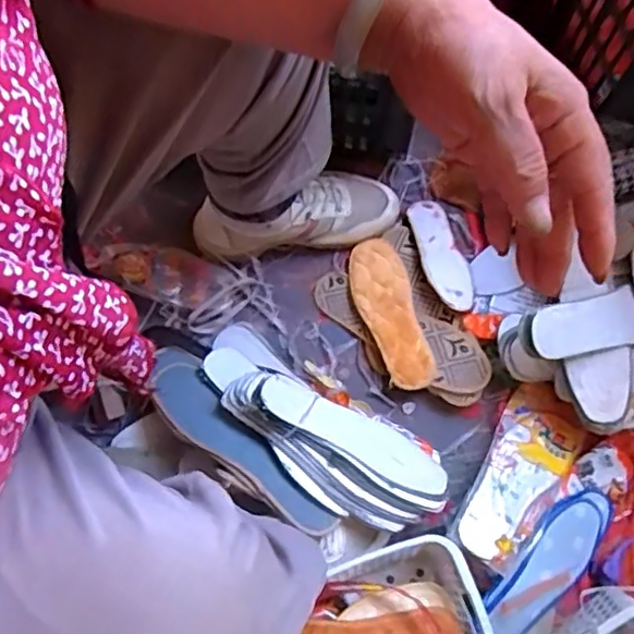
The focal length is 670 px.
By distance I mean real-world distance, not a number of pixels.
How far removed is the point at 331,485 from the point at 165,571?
40.0 centimetres

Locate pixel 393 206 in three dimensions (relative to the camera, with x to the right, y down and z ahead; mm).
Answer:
(93, -134, 816)

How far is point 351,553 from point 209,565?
41.5 cm

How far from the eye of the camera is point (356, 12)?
29.9 cm

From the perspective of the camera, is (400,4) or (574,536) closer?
(400,4)

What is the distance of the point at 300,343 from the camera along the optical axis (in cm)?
80.0

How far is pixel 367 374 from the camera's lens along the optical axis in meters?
0.80

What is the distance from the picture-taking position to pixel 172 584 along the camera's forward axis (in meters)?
0.30

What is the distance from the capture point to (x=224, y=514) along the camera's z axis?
1.166ft

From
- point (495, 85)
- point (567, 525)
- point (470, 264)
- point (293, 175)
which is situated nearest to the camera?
point (495, 85)

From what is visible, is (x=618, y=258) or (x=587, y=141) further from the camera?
(x=618, y=258)

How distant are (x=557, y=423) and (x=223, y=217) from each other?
44.1 cm

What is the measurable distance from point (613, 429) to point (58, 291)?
2.006 feet

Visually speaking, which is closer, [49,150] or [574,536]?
[49,150]

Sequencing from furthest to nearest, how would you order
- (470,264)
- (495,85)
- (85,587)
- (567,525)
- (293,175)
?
(470,264)
(567,525)
(293,175)
(85,587)
(495,85)

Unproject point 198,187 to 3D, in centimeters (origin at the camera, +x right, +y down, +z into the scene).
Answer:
(-14.7, -16.0, 83.3)

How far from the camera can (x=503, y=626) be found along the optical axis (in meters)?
0.70

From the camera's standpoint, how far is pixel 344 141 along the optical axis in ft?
2.67

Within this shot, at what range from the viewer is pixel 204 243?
2.633 feet

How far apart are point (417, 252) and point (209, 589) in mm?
567

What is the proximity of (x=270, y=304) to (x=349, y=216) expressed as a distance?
14.1cm

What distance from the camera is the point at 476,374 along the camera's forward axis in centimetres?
76.8

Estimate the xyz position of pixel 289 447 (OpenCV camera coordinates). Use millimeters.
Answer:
(-29, 136, 704)
